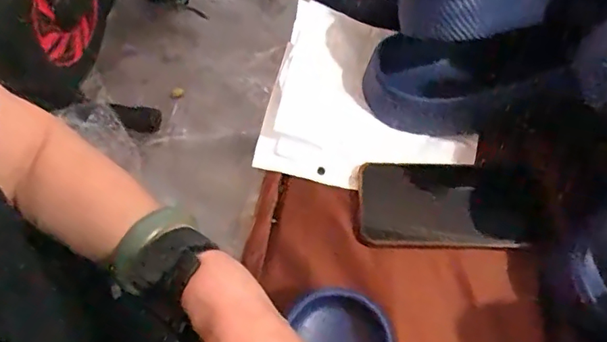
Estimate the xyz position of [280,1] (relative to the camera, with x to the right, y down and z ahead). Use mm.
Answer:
(-72, -540, 1671)

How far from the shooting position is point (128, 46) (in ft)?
4.613

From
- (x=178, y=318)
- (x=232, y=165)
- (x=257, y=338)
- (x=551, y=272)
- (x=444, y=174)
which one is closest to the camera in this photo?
(x=257, y=338)

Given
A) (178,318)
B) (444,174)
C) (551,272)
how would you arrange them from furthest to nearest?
(444,174) → (551,272) → (178,318)

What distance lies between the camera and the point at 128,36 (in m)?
1.419

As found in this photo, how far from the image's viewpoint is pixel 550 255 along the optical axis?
40.4 centimetres

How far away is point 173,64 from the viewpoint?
1.389m

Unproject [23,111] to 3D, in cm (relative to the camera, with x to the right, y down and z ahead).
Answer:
(-19.9, -4.2, 37.4)

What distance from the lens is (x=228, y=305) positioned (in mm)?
307

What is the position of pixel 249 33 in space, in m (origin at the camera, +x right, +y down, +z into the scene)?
(-0.151, -0.381, 1.452)

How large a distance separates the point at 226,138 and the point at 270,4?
0.628 meters

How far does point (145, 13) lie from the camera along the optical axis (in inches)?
57.01

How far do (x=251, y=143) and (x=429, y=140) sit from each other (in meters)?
0.805

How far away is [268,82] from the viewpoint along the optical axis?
1.345 meters

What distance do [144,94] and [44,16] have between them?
1.027 feet

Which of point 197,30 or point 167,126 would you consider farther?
point 197,30

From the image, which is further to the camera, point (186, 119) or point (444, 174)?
point (186, 119)

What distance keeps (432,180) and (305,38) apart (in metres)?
0.179

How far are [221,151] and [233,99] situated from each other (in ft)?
0.488

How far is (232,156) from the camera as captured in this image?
1.262m

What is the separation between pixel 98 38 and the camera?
1.288 meters

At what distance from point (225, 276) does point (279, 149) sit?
0.168 metres

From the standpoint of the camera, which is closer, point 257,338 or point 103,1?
point 257,338
